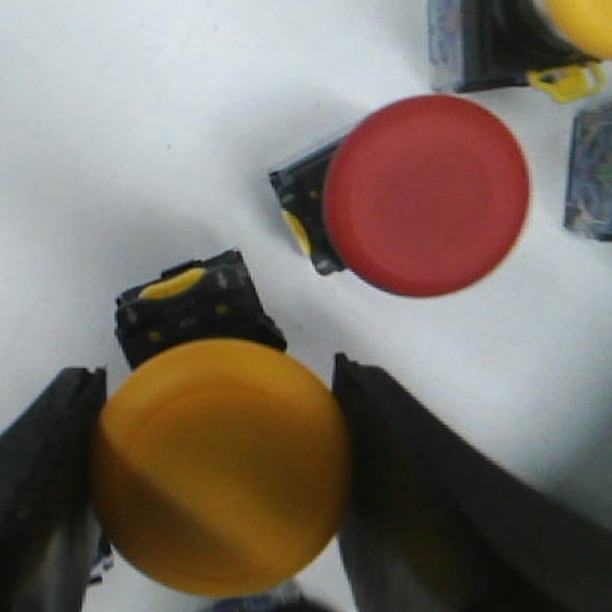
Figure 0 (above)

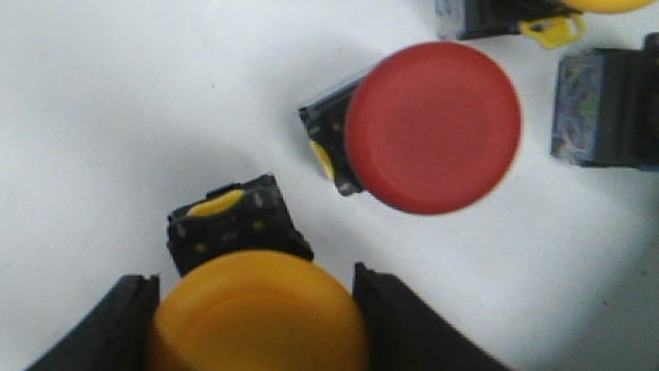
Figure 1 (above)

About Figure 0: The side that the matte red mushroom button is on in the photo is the right.
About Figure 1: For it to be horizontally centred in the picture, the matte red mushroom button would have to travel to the left.
